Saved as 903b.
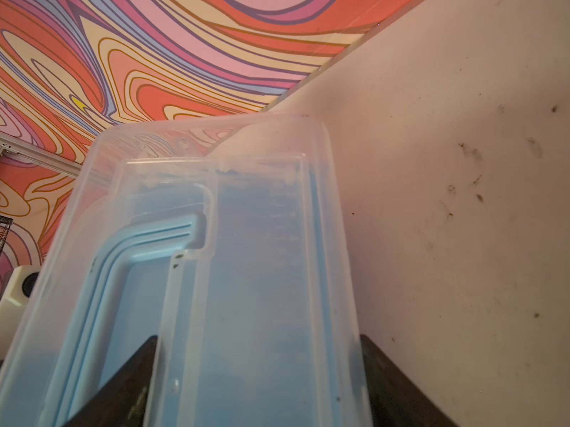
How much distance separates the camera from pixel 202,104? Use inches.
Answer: 16.4
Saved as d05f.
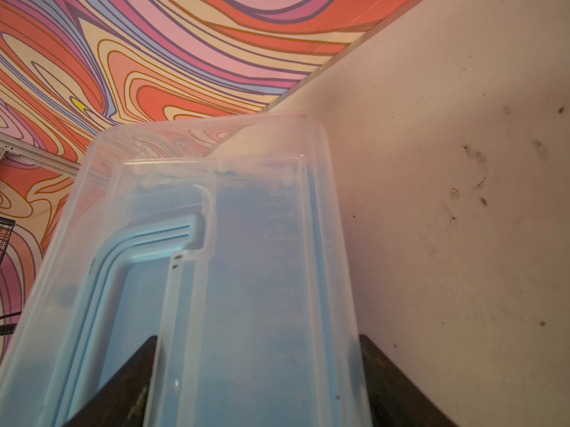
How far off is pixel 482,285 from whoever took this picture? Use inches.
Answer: 5.7
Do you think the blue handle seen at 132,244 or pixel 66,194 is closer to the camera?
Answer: blue handle seen at 132,244
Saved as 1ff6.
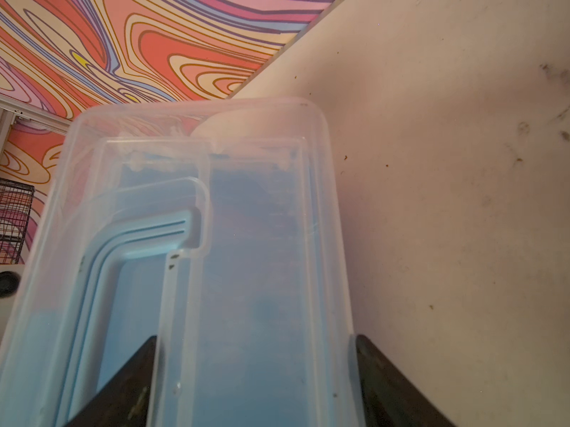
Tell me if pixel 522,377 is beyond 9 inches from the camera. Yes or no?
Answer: no
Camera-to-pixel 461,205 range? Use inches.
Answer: 5.9
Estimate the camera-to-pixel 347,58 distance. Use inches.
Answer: 9.2
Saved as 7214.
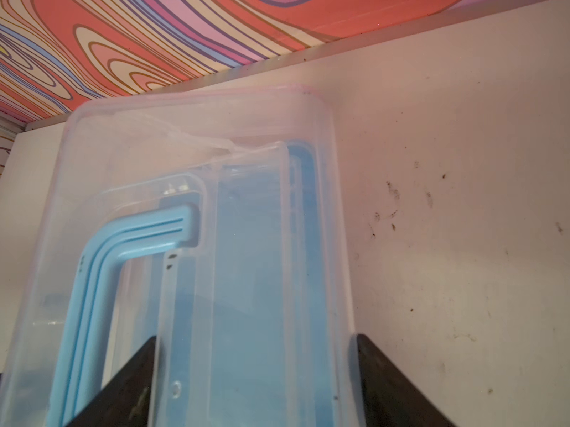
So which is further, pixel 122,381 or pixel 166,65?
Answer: pixel 166,65
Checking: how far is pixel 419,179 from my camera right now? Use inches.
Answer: 8.7
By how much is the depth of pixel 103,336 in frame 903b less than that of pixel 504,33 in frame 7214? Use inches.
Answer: 5.4
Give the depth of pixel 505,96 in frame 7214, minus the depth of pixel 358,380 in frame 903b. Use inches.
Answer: 5.2
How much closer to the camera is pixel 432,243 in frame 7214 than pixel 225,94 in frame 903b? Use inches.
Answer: 7.3
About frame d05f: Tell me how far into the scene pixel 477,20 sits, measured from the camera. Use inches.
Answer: 7.6
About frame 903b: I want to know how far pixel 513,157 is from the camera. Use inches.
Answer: 6.2
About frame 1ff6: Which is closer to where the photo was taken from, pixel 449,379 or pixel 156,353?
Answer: pixel 156,353
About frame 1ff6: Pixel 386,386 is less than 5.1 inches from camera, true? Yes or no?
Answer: yes
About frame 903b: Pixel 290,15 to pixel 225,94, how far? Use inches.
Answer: 6.0
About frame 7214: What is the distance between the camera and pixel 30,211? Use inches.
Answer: 16.0
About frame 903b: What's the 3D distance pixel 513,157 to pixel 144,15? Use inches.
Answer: 15.9
